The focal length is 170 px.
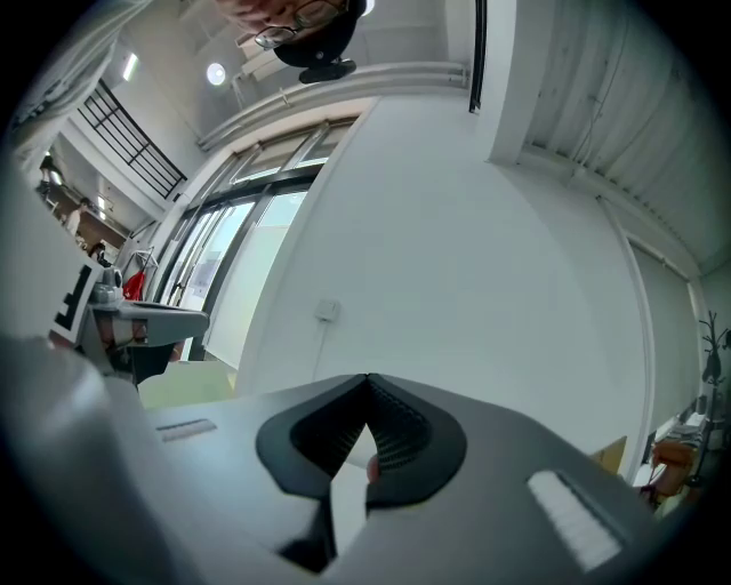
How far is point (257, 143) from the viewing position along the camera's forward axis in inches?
111.28

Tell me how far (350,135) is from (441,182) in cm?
108.2

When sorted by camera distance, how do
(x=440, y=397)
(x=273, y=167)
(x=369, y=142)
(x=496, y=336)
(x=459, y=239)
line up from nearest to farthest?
(x=440, y=397) → (x=496, y=336) → (x=459, y=239) → (x=369, y=142) → (x=273, y=167)

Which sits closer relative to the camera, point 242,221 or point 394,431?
point 394,431

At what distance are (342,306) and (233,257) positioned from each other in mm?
1443

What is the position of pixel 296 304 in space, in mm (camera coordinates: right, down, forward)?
(-314, 70, 727)

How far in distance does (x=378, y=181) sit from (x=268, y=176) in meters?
1.688

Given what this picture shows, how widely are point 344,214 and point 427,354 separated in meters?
0.776

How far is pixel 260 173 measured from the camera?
204.9 centimetres

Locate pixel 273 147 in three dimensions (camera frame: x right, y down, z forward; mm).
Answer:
(-1803, -2699, 2517)

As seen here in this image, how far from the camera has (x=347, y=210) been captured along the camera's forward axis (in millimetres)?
878

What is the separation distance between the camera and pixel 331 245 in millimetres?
811

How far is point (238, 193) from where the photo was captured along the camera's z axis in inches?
71.59

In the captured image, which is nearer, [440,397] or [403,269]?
[440,397]

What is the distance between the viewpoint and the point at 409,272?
26.89 inches

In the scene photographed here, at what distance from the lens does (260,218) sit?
160.1cm

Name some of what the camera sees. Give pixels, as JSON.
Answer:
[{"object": "folder", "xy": [187, 390]}]

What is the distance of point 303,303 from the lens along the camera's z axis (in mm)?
724
